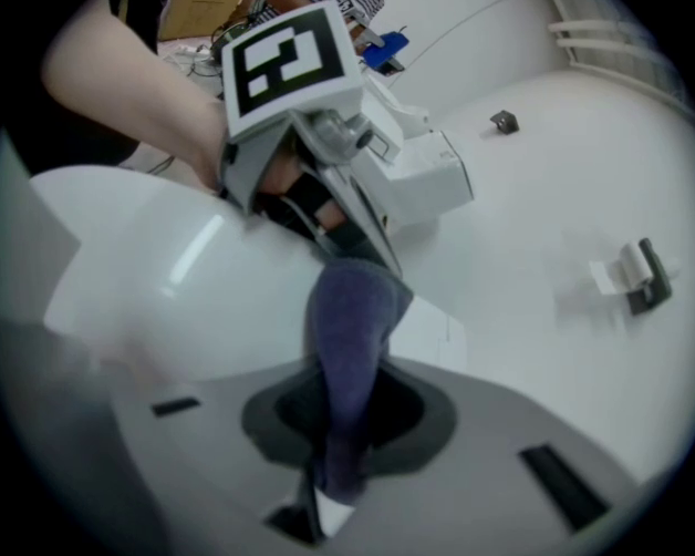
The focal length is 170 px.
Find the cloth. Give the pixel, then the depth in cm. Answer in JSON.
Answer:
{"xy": [349, 337], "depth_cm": 8.3}

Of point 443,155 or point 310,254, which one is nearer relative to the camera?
point 310,254

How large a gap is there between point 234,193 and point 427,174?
554 mm

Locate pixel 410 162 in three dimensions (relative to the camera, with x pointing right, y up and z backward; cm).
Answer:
(22.5, 41.6, -50.7)

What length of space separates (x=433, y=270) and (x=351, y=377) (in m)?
0.691

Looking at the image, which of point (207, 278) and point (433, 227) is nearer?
point (207, 278)

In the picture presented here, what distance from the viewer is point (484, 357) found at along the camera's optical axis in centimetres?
38.0

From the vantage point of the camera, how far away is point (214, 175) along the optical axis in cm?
8.4

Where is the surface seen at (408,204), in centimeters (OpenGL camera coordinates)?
(21.8, 26.0, -54.2)

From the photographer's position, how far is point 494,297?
43.1 centimetres

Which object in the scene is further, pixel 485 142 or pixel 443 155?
pixel 485 142

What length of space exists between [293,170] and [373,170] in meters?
0.492

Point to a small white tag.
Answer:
(322,512)

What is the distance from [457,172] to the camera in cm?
40.5

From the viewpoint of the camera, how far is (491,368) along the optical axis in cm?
34.9

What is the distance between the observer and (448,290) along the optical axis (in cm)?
56.7

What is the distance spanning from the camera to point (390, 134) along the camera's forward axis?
1.322 feet

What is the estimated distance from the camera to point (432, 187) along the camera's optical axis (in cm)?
47.0

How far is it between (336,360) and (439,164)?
60.3 centimetres
